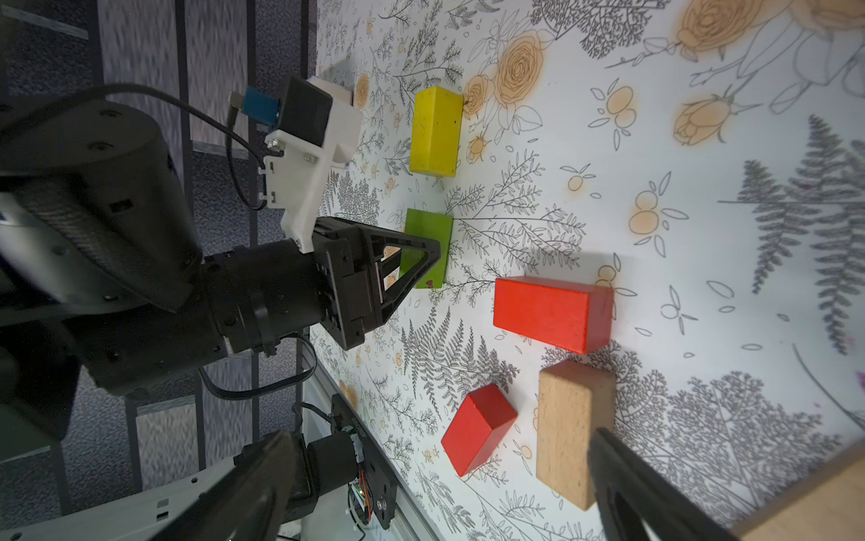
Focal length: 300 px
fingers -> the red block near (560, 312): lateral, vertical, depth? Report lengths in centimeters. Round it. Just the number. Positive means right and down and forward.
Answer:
(+6, +0, +7)
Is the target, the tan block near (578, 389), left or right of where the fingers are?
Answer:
right
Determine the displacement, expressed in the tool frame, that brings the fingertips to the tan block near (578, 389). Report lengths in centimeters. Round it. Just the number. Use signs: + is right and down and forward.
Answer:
(+7, +3, +5)
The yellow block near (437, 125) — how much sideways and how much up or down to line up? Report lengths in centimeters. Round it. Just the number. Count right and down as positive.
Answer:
(+0, -8)
